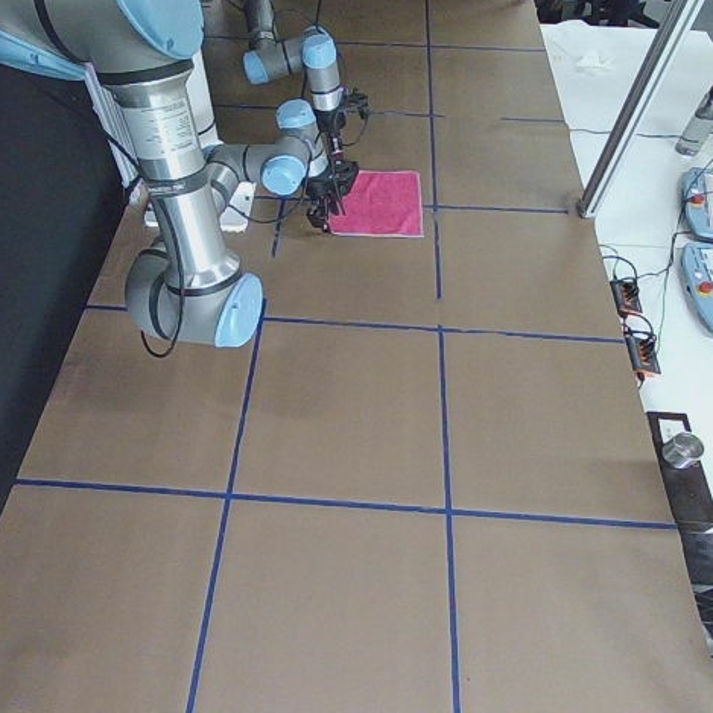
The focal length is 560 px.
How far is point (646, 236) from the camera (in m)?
1.55
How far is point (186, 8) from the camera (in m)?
0.64
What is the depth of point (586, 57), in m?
2.05
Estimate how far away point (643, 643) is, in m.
0.88
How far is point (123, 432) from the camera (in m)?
1.09
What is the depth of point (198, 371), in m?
1.17
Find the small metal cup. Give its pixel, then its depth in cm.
(681, 450), 107.7 cm
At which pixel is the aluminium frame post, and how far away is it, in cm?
(689, 6), 101.3 cm
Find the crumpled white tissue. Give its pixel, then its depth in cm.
(593, 60), 203.8 cm
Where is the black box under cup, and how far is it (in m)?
(690, 500), 1.052 m
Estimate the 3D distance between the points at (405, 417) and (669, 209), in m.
1.11
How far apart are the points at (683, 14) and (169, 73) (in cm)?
95.7
